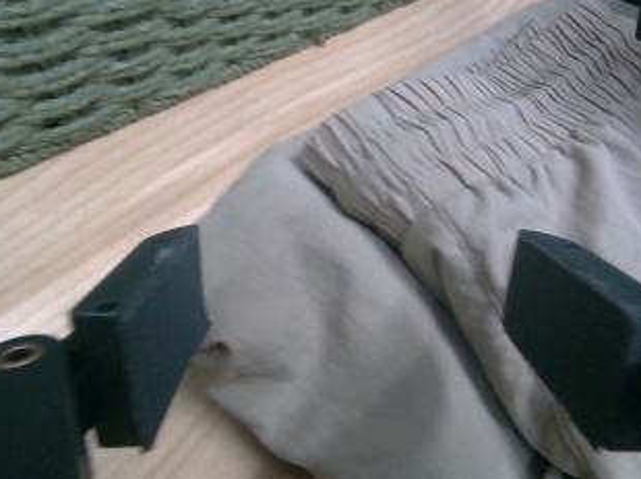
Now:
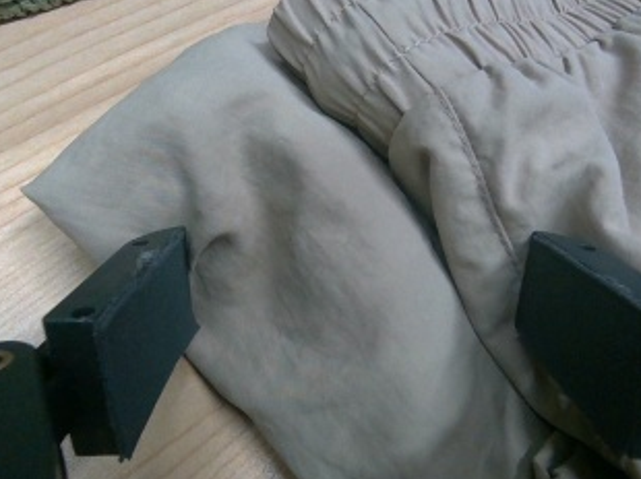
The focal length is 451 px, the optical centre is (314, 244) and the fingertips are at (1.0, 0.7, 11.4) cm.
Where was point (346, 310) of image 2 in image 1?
[388, 376]
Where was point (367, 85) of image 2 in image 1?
[382, 201]
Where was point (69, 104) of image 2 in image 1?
[144, 209]
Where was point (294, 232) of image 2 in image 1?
[344, 318]
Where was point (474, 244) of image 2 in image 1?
[476, 316]
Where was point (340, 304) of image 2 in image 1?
[383, 372]
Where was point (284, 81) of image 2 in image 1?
[317, 192]
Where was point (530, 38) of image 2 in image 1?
[503, 153]
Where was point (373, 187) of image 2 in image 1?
[393, 277]
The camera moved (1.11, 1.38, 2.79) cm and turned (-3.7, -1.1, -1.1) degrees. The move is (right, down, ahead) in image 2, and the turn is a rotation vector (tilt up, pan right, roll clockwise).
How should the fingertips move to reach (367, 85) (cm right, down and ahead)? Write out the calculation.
In image 1: (382, 201)
Lens distortion: small
Without the rotation = (382, 201) rotated by (3.7, 1.1, 1.1) degrees = (393, 173)
Parallax in y = 173 - 85 = 88 px
Pixels from centre = 173 - 244 = -71 px
Depth = (focal length × move down - pixels from centre × move ahead) / parallax = (451 × 1.38 - (-71) × 2.79) / 88 = (622.38 - (-198.09)) / 88 = 820.47 / 88 = 9.3 cm
Right of the camera = (x - centre x) × depth / focal length = (367 - 314) × 9.3 / 451 = 1.1 cm
Down from the camera = (y - centre y) × depth / focal length = (85 - 244) × 9.3 / 451 = -3.3 cm
Offset = (right, down, depth) - fingertips = (1.1, -3.3, 9.3) - (1.0, 0.7, 11.4) = (0.1, -4.0, -2.1) cm
Would closing now pinch that exact spot? no
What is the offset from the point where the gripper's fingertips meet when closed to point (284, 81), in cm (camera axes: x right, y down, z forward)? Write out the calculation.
In image 1: (317, 192)
Lens distortion: small
Without the rotation = (317, 192) rotated by (3.7, 1.1, 1.1) degrees = (327, 162)
Parallax in y = 162 - 81 = 81 px
Pixels from centre = 162 - 244 = -82 px
Depth = (focal length × move down - pixels from centre × move ahead) / parallax = (451 × 1.38 - (-82) × 2.79) / 81 = (622.38 - (-228.78)) / 81 = 851.16 / 81 = 10.5 cm
Right of the camera = (x - centre x) × depth / focal length = (284 - 314) × 10.5 / 451 = -0.7 cm
Down from the camera = (y - centre y) × depth / focal length = (81 - 244) × 10.5 / 451 = -3.8 cm
Offset = (right, down, depth) - fingertips = (-0.7, -3.8, 10.5) - (1.0, 0.7, 11.4) = (-1.7, -4.5, -0.9) cm
Would closing now pinch that exact spot? no
